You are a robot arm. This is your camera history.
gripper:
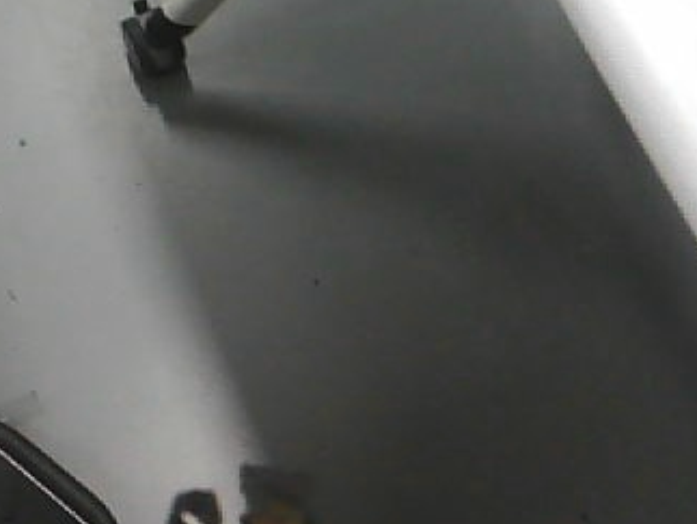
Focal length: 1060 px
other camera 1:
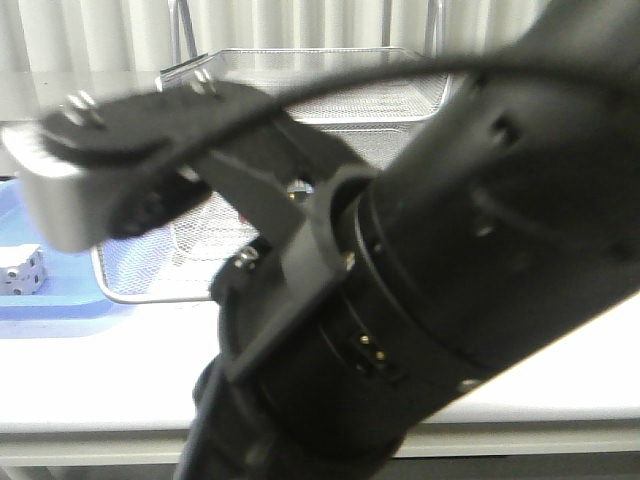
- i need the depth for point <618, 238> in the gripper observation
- 112.0 cm
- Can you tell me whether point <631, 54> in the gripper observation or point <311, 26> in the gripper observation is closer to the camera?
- point <631, 54> in the gripper observation
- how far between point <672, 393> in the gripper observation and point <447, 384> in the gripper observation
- 21.7 cm
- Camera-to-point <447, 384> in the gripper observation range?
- 106.0 cm
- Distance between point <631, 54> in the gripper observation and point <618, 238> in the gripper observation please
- 88.7 cm
